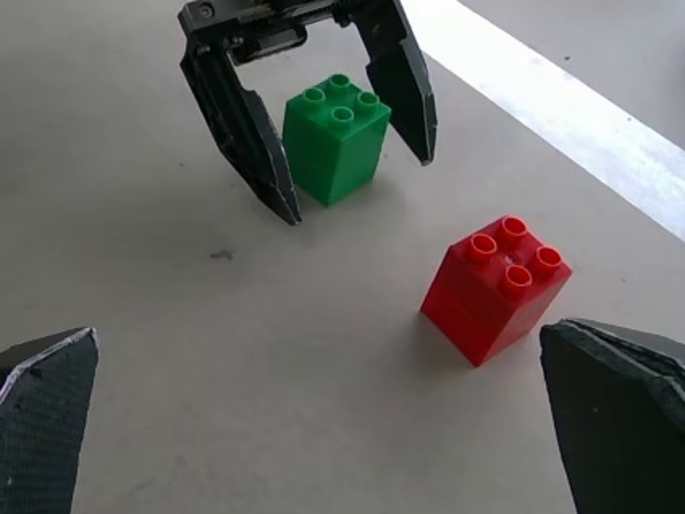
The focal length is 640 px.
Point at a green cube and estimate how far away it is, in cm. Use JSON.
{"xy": [336, 136], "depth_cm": 23.8}
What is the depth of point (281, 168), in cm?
23.7
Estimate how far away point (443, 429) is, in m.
0.198
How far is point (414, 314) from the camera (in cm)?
22.6
